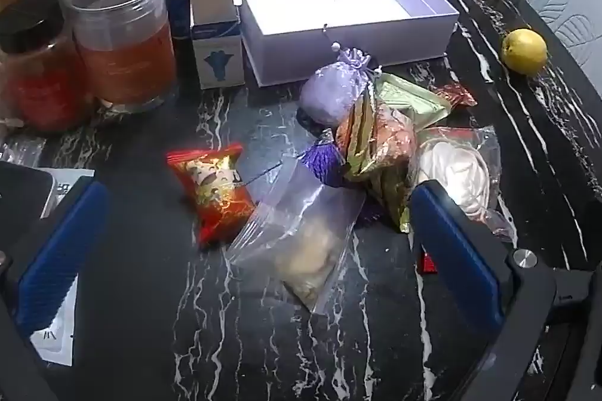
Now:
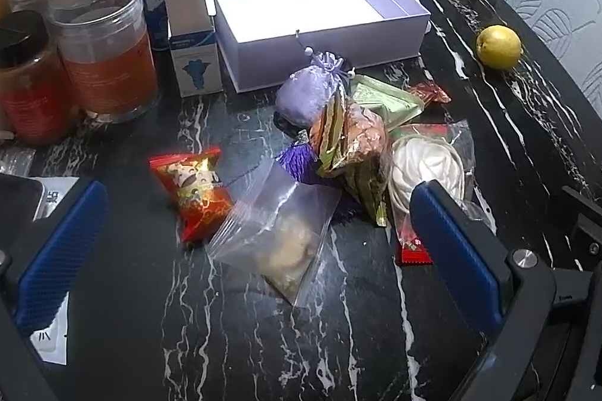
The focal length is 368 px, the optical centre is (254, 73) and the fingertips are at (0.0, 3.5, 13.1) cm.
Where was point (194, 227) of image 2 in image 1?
[212, 227]
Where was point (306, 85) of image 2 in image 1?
[332, 81]
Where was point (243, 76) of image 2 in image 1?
[266, 69]
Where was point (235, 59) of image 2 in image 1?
[259, 51]
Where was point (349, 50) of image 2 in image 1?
[375, 47]
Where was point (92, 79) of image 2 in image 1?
[108, 67]
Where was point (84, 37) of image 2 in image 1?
[102, 23]
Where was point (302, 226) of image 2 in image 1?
[326, 231]
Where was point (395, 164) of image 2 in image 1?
[421, 169]
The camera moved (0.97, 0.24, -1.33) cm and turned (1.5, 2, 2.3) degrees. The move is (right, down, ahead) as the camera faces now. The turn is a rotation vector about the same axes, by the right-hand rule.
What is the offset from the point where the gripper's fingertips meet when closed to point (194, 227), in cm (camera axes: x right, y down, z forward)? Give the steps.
Match in image 1: (212, 227)
Lens distortion: noticeable, but triangulation still works here
Corrected for the turn = (212, 227) rotated by (-1.5, -2, -2.3) degrees = (205, 241)
Disparity in y = 241 - 227 = 14 px
Pixels from centre = 241 - 73 = 168 px
Depth = (focal length · move down - pixels from centre · move ahead) / disparity = (368 · 0.24 - 168 · (-1.33)) / 14 = (88.32 - (-223.44)) / 14 = 311.76 / 14 = 22.3 cm
Right of the camera ≈ -3.9 cm
Down from the camera ≈ 10.0 cm
Offset = (right, down, depth) - fingertips = (-3.9, 10.0, 22.3) - (0.0, 3.5, 13.1) = (-3.9, 6.5, 9.2) cm
Would the fingertips close on that exact spot? no
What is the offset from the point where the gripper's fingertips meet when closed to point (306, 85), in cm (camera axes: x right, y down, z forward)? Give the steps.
Match in image 1: (332, 81)
Lens distortion: too large to triangulate
Depth by eye ≈ 31.3 cm
Right of the camera = (x - centre x) · depth / focal length = (306 - 254) · 31.3 / 368 = 4.4 cm
Down from the camera = (y - centre y) · depth / focal length = (85 - 73) · 31.3 / 368 = 1.0 cm
Offset = (right, down, depth) - fingertips = (4.4, 1.0, 31.3) - (0.0, 3.5, 13.1) = (4.4, -2.5, 18.2) cm
Would the fingertips close on that exact spot? no
